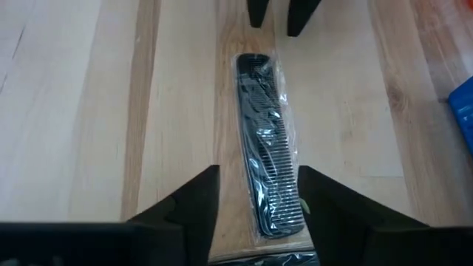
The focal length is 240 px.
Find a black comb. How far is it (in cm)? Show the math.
Position in the image: (267, 151)
Edge pixels: (247, 54), (283, 236)
Span in the image = √((283 − 247)² + (236 − 54)²) = 186 px
True span ≈ 12.7 cm
Distance = focal length × true span / span in the image = 240 × 12.7 / 186 = 16.4 cm
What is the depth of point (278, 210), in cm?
14.8
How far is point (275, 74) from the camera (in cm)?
17.7
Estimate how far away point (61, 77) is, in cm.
15.7
